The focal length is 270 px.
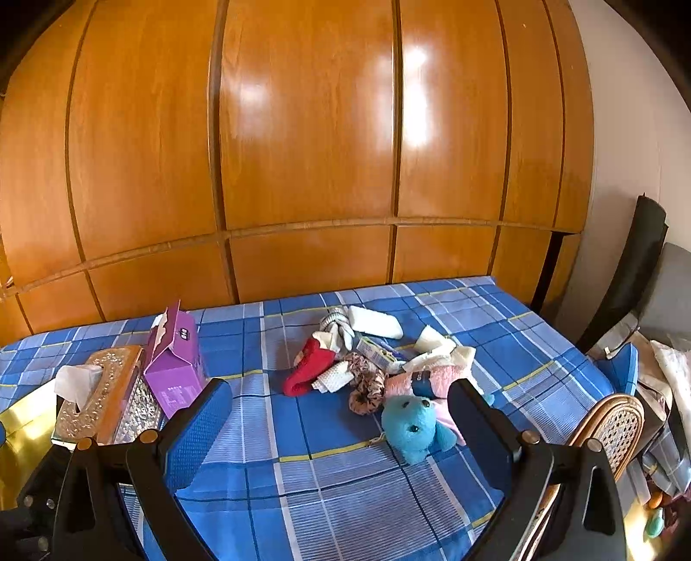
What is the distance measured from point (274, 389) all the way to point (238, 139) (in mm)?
462

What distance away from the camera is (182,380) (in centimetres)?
24.3

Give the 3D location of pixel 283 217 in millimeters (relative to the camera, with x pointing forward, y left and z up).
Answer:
(536, 117, 176)

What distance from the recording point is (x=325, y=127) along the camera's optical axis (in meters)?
0.462

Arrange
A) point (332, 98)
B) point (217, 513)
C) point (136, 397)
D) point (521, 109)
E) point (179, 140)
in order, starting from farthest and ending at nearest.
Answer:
point (521, 109), point (332, 98), point (179, 140), point (136, 397), point (217, 513)

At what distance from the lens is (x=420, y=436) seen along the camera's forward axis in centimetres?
25.9

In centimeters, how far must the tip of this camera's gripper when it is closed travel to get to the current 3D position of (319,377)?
25.0

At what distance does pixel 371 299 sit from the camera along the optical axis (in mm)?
606

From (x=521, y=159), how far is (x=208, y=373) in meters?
0.998

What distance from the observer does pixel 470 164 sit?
0.584 metres

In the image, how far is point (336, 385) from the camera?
0.355m

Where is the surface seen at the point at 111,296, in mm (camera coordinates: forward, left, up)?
(475, 559, 10)

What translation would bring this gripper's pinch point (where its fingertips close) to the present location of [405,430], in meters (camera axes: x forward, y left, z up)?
(0.136, -0.073, -0.108)

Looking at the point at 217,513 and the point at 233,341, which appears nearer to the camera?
the point at 217,513

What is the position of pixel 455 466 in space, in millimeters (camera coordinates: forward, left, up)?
(252, -140, -200)

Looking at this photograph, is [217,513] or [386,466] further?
[386,466]

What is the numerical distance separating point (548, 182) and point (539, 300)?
20.55 inches

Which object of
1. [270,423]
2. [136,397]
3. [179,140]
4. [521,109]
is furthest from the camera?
[521,109]

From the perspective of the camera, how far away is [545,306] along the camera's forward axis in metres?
0.959

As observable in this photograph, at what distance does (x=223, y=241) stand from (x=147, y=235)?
0.584ft

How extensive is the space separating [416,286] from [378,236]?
0.161 m

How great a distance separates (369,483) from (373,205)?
54.1 centimetres

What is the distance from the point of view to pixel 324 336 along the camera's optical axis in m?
0.403

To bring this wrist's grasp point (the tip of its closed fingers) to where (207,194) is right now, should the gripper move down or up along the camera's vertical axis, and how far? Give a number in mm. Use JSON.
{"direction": "up", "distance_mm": 252}

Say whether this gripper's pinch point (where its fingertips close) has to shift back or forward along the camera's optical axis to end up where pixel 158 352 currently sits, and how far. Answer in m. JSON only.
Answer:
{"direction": "forward", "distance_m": 0.094}

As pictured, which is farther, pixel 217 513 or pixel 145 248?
pixel 145 248

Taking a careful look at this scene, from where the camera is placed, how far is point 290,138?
17.95 inches
